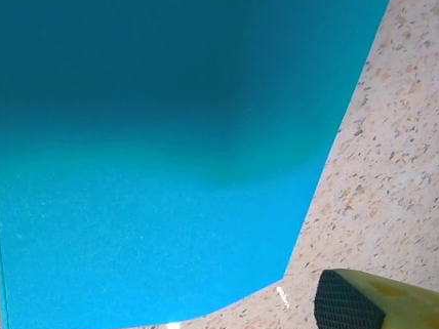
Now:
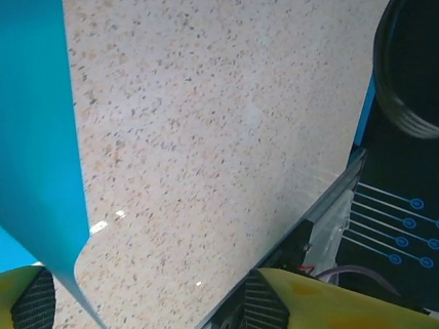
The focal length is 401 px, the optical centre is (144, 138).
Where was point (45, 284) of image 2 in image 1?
on the gripper
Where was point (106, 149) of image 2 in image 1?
[343, 191]
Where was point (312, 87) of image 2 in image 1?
out of view
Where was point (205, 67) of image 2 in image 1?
out of view
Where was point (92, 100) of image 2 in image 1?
[358, 131]
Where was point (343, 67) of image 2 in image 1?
out of view
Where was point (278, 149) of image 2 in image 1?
out of view
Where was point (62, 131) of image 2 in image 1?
[311, 161]
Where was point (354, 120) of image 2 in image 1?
out of view
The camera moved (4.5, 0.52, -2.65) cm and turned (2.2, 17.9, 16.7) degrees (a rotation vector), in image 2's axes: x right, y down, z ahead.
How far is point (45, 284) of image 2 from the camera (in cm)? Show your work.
Match in image 1: it moves with the camera, so can't triangulate
Depth ≈ 8.8 cm
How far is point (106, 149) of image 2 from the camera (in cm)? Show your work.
Match in image 1: (343, 191)
Lens distortion: small
Corrected for the turn = (343, 191) rotated by (-2.2, -17.9, -16.7) degrees = (214, 164)
Parallax in x = 214 - 106 = 108 px
Pixels from centre = 214 - 144 = 70 px
Depth = (focal length · move right - pixels from centre · move ahead) / parallax = (401 · 4.5 - 70 · (-2.65)) / 108 = (1804.5 - (-185.5)) / 108 = 1990 / 108 = 18.4 cm
